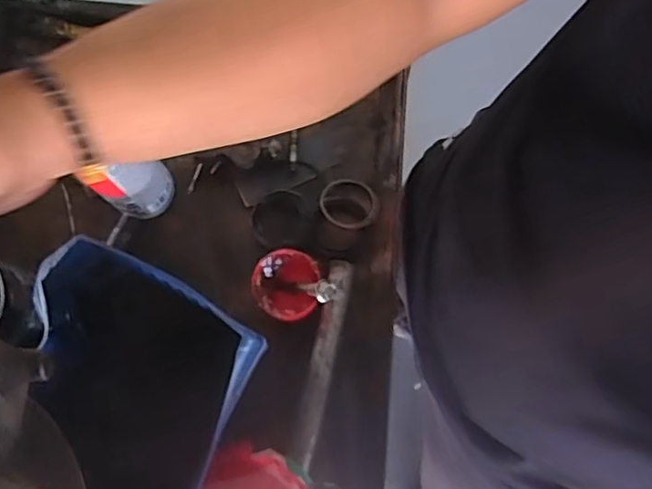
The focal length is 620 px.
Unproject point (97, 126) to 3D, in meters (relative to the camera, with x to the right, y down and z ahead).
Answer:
(-0.102, -0.053, 0.277)

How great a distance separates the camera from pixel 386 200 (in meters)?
0.640

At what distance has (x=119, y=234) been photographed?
636 millimetres

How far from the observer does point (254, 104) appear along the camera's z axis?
326 mm

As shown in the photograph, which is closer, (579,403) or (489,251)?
(579,403)

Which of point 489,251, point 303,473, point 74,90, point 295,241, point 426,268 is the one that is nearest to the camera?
point 74,90

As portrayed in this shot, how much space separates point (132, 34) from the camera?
0.951 feet

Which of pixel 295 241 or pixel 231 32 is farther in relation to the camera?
pixel 295 241

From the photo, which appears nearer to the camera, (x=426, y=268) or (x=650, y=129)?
(x=650, y=129)

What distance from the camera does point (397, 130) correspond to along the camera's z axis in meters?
0.649

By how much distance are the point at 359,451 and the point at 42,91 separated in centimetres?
44.2

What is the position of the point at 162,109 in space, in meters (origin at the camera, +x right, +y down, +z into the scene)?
(-0.078, -0.064, 0.294)

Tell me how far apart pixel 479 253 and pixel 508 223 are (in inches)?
1.29

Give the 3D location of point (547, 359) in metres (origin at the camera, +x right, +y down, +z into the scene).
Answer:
(0.137, 0.071, 0.383)

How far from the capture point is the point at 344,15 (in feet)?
1.065

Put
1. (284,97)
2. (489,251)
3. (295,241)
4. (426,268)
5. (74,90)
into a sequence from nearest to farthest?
1. (74,90)
2. (284,97)
3. (489,251)
4. (426,268)
5. (295,241)

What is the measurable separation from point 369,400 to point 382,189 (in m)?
0.214

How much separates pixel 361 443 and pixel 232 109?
1.247 ft

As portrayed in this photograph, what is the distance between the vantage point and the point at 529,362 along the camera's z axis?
0.398 metres

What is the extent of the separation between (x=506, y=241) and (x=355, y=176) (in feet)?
0.916

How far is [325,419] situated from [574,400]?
26.9cm

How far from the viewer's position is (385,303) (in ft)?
1.979

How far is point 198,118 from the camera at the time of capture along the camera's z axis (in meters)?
0.312
